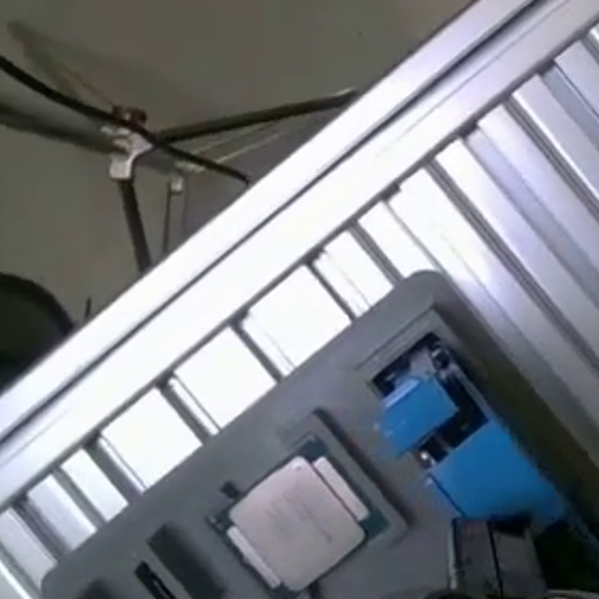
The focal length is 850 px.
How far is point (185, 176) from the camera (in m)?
1.088
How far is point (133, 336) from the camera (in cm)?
34.2
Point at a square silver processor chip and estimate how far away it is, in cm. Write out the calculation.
Location: (292, 516)
Edge pixels: (263, 482), (333, 566)
Size in pixels = sqrt((333 - 263)**2 + (566 - 482)**2) = 109 px
Physical size ~ 4.2 cm
Distance = focal length * physical size / size in pixels = 850 * 4.2 / 109 = 32.8 cm
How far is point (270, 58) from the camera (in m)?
1.125
